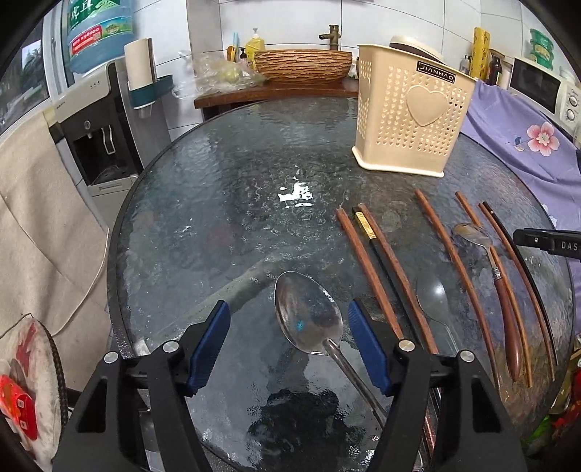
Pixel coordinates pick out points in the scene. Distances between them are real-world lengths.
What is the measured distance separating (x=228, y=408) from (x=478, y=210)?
13.27 inches

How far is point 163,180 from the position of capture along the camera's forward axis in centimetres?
25.9

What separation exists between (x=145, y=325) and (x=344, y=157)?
0.292 metres

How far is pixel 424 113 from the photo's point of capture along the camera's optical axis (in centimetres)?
18.6

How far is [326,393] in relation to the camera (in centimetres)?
11.0

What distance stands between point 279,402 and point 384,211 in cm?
19.0

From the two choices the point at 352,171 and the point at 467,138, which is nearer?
the point at 352,171

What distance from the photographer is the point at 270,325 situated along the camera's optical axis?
0.459 ft

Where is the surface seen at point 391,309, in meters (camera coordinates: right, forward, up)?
(0.069, 0.137, -0.044)

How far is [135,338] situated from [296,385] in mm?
123

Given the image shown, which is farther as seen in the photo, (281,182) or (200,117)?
(200,117)

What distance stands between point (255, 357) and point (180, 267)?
0.098m

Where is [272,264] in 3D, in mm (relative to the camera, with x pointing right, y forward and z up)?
(-14, 171, -16)

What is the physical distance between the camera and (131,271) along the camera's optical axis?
0.167 metres

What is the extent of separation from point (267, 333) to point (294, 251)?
0.070 m

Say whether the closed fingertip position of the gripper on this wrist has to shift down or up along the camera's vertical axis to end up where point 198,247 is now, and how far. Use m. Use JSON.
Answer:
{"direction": "up", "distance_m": 0.032}

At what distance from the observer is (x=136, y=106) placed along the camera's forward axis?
1.528 feet

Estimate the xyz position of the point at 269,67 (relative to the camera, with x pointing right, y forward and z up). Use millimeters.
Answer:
(-72, 603, 626)

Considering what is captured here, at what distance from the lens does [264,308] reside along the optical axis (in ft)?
0.485

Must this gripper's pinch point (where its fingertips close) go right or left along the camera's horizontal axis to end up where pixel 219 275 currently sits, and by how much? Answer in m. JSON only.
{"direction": "left", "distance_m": 0.054}

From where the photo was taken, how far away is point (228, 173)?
0.851 ft

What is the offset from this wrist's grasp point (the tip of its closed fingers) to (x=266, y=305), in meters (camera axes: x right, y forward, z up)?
(-0.016, 0.019, -0.007)

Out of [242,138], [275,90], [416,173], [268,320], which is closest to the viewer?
[268,320]

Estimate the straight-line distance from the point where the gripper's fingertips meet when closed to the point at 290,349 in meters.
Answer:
0.031

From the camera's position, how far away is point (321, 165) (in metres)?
0.264

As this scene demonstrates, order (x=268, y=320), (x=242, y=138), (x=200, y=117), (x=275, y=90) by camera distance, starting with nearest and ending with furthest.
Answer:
(x=268, y=320)
(x=242, y=138)
(x=275, y=90)
(x=200, y=117)
